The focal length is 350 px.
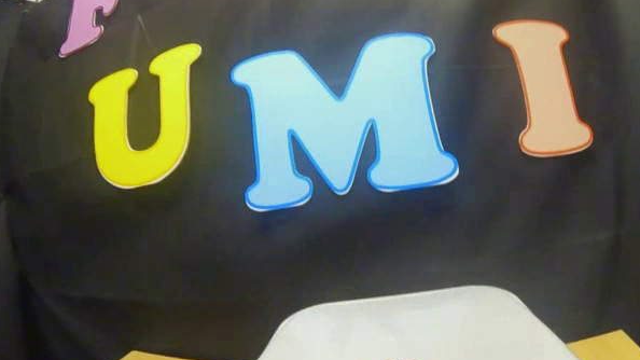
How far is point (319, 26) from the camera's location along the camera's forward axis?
1.825 feet

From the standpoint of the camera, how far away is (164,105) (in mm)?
608

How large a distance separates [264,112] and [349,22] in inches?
9.08

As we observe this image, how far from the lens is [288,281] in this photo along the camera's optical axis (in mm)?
575

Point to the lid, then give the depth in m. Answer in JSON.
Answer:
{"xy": [428, 334], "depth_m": 0.211}

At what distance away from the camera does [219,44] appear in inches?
23.28

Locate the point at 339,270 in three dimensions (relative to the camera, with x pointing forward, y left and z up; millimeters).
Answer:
(555, -30, -169)

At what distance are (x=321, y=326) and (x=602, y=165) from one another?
573mm

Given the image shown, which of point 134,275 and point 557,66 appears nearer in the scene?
point 557,66

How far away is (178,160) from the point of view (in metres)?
0.60

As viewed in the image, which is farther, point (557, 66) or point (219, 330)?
point (219, 330)

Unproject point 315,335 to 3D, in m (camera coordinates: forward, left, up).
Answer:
(0.239, 0.009, -0.133)

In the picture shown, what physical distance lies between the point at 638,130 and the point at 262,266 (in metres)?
0.77

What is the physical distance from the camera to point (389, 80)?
0.53 meters

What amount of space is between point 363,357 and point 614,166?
0.60 m

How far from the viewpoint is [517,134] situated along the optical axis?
497 millimetres

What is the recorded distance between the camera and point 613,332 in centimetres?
44.2
